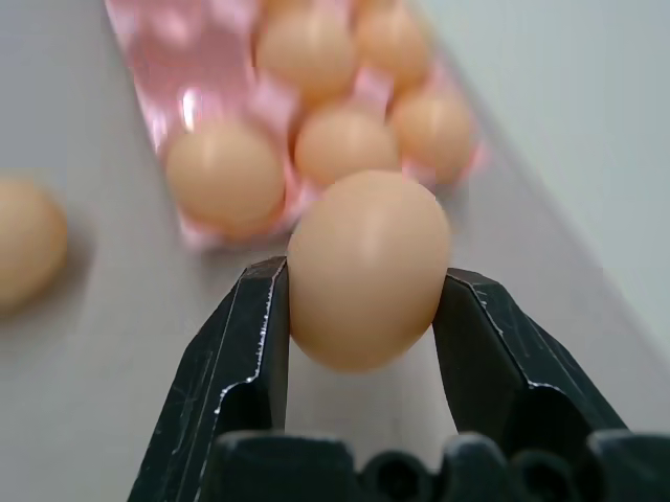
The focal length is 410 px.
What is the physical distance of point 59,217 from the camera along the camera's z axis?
0.420ft

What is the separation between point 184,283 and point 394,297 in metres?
0.095

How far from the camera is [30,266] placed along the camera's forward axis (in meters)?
0.120

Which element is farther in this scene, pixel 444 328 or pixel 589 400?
pixel 444 328

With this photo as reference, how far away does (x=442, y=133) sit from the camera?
0.557ft

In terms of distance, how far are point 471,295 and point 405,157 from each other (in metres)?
0.105

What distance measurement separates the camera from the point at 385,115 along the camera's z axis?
6.92 inches

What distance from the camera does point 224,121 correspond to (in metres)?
0.142

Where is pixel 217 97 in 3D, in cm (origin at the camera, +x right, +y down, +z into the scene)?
(-4.2, -5.7, 15.6)

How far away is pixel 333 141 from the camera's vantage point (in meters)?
0.154

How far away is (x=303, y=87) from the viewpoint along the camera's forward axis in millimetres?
164

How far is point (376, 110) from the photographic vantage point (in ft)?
0.567

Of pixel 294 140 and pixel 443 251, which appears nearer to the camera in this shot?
pixel 443 251

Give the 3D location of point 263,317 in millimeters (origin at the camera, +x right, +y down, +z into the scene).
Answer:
(-11, 11, 71)

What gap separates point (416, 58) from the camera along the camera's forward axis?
183 mm

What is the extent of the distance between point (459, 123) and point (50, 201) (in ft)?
0.500

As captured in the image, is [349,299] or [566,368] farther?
[349,299]

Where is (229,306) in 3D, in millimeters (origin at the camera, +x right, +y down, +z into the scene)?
(-18, 10, 74)

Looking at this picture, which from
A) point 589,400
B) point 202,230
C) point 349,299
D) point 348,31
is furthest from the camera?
point 348,31

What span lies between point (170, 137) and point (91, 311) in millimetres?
65

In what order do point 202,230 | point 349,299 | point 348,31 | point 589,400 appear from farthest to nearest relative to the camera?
point 348,31
point 202,230
point 349,299
point 589,400

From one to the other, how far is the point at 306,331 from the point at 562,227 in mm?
188

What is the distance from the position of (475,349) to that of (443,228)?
31 mm
